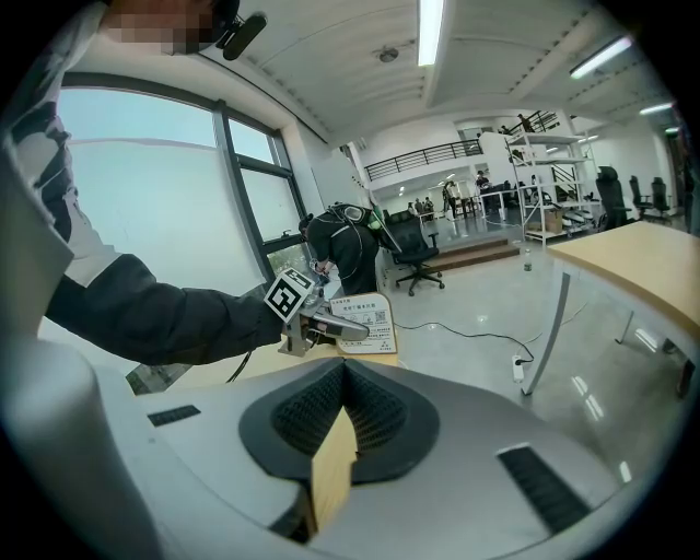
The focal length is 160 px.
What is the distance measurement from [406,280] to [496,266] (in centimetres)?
127.3

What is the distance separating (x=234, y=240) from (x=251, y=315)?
1120mm

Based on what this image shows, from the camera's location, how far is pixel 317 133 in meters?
2.121

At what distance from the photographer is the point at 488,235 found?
2.325 meters

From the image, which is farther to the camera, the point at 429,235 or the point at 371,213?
the point at 429,235

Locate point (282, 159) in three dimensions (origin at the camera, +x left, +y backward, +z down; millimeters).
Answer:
(788, -1725, -1539)

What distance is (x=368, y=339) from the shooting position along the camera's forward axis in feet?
0.979

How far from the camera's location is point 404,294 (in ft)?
6.456

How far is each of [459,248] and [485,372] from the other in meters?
2.114

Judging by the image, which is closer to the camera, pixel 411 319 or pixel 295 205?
pixel 411 319

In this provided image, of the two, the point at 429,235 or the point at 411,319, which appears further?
the point at 429,235

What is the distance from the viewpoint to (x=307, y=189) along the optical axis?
1.813 m

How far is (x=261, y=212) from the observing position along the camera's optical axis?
4.470ft

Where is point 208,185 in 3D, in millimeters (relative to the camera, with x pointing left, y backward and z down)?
(1000, -895, -701)

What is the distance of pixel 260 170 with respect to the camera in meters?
1.338

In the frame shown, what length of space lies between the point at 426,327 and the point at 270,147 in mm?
2662

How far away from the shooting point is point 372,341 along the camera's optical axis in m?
0.296
